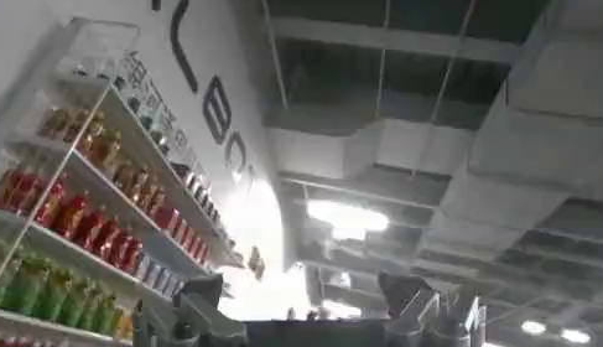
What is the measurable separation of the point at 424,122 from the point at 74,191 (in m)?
4.00

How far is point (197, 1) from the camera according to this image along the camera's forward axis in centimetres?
299.2

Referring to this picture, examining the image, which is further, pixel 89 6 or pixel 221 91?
pixel 221 91

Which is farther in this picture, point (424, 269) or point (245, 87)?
point (424, 269)

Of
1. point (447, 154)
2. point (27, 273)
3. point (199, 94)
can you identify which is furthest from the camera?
point (447, 154)

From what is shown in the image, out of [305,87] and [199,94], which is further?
[305,87]

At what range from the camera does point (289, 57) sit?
497.8 centimetres

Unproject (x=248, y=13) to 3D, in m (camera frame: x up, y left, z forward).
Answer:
(1.535, 0.516, 3.960)

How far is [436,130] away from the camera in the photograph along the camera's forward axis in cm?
497.4

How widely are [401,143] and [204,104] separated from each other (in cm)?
287.1

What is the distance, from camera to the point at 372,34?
12.408 ft

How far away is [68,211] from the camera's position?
171.4cm

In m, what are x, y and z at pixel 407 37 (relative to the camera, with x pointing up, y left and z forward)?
(1.191, -0.934, 3.683)

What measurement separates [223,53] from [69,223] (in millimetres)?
2304

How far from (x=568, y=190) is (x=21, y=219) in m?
4.93

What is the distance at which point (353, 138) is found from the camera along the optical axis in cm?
501.7

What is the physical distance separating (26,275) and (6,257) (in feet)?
0.64

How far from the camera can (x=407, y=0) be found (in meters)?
3.72

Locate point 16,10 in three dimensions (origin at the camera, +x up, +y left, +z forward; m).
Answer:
(0.647, 1.134, 1.592)

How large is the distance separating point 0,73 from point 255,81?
10.381ft

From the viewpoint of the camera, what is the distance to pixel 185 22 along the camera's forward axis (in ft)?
9.43

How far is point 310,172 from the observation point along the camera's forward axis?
19.562ft

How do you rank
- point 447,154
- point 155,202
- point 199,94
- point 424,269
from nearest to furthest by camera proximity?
point 155,202, point 199,94, point 447,154, point 424,269
